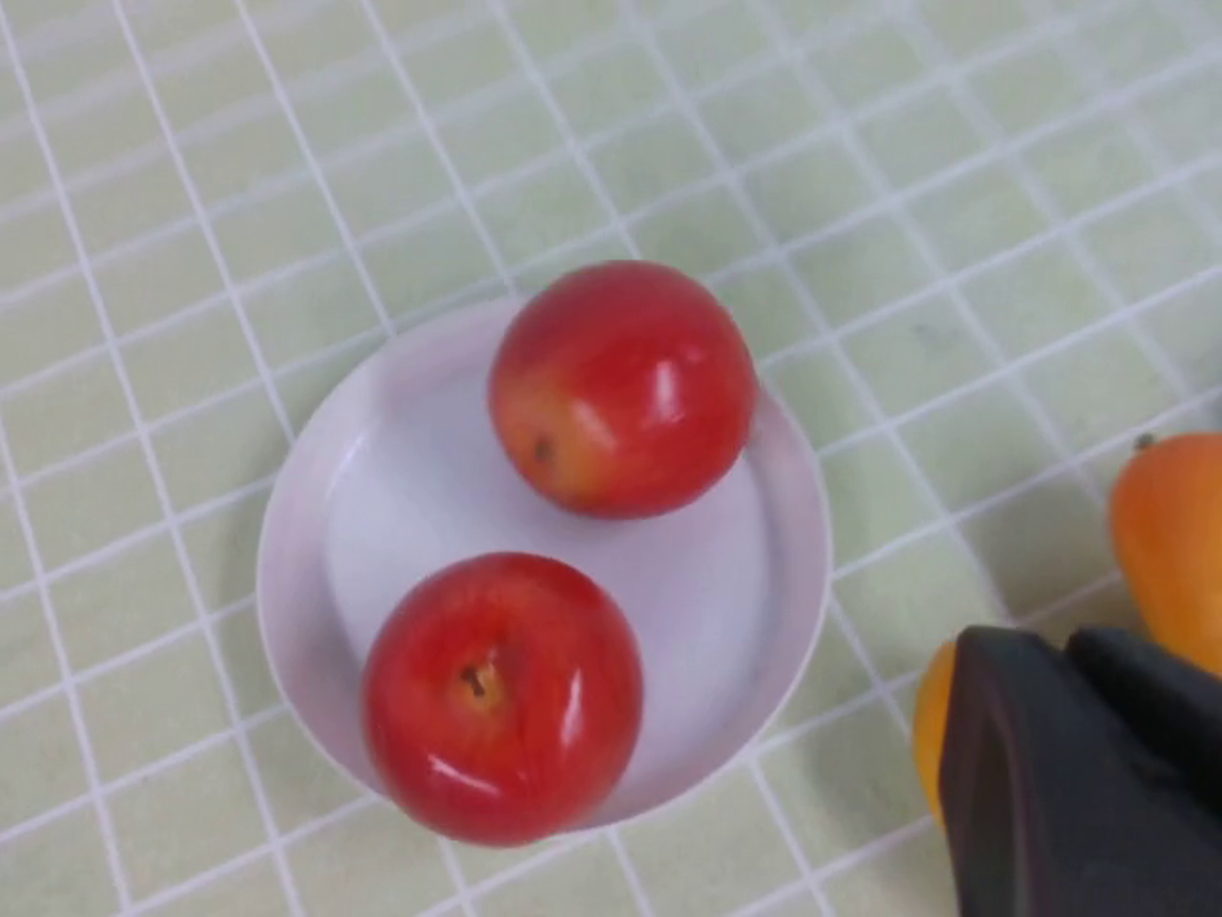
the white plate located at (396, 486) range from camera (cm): 40.2
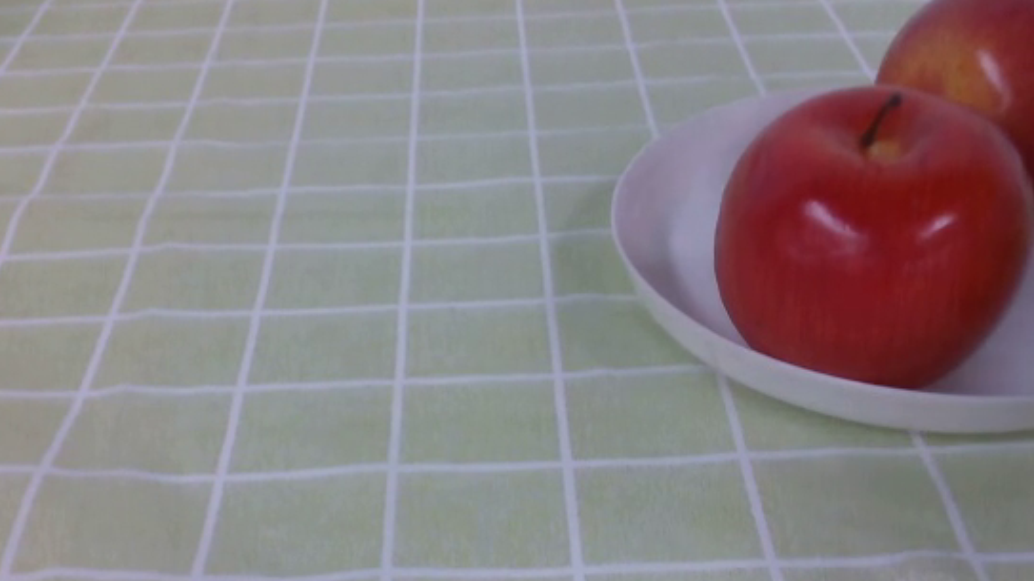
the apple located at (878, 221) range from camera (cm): 28.2
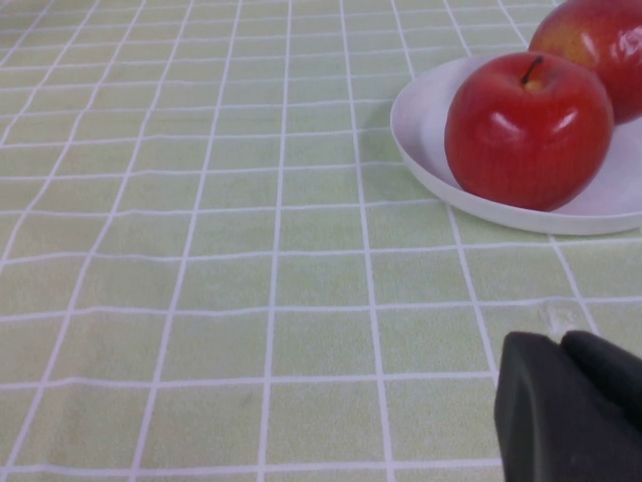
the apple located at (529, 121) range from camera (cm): 28.2
